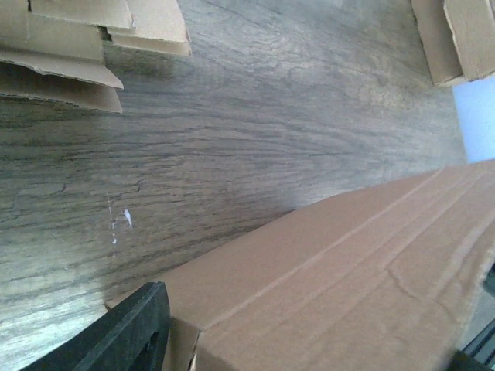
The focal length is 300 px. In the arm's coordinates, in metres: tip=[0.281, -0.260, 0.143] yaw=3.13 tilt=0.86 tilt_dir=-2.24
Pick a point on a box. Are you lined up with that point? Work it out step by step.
Box: pixel (313, 289)
Going straight down, the gripper lands at: (227, 293)
Error right in the image ~ 0.025 m
Error up in the image ~ 0.001 m
Image right, in the arm's axes = (cos(yaw), sin(yaw)) = (cos(3.13), sin(3.13)) = (-1.000, 0.012)
Image up, in the arm's axes = (-sin(yaw), cos(yaw)) = (-0.012, -1.000)
Move = error right * image right + error up * image up = 0.025 * (-1.000, 0.012) + 0.001 * (-0.012, -1.000) = (-0.025, -0.001) m
New position = tip + move = (0.281, -0.260) + (-0.025, -0.001) = (0.256, -0.261) m
Length of the move = sqrt((-0.025)**2 + (-0.001)**2) = 0.025 m
Lined up (within 0.02 m)? 0.025 >= 0.02, so no
